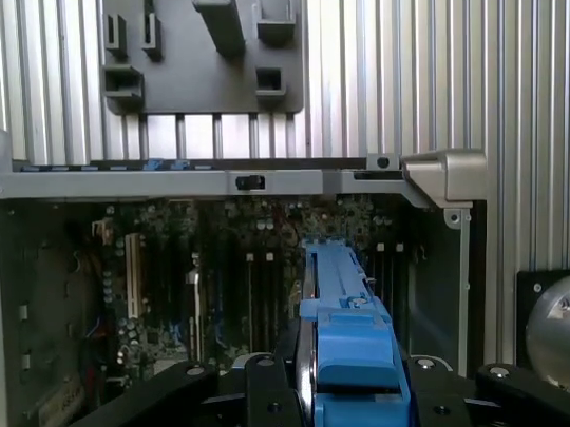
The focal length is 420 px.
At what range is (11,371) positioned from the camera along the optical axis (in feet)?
1.001

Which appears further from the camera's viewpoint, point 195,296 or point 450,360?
point 195,296

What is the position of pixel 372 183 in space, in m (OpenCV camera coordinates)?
(0.064, -0.022, 0.305)

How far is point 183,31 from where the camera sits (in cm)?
43.8

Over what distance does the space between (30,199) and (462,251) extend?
0.311 metres

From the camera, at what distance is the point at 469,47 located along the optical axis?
18.03 inches

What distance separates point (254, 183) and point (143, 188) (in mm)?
75

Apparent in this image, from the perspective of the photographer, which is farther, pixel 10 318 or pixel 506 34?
pixel 506 34

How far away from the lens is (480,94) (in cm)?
46.1

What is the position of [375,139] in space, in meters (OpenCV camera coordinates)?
(0.100, -0.082, 0.459)

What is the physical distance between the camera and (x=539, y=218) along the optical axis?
47.5 centimetres

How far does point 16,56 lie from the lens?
0.441m

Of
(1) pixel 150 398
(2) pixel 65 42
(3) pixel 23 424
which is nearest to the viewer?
(1) pixel 150 398

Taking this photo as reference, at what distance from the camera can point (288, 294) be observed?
0.450m

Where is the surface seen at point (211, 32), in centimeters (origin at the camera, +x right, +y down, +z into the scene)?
(-6.6, -16.3, 37.4)

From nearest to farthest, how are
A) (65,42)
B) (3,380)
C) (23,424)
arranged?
1. (3,380)
2. (23,424)
3. (65,42)

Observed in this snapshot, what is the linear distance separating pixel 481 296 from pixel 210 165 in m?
0.281

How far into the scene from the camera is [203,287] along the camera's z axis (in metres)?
0.383

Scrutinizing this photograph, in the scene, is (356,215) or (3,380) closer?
(3,380)

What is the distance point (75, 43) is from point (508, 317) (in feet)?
1.885

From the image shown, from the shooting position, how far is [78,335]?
0.405 meters

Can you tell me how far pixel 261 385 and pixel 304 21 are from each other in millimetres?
431

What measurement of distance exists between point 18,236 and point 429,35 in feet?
1.447
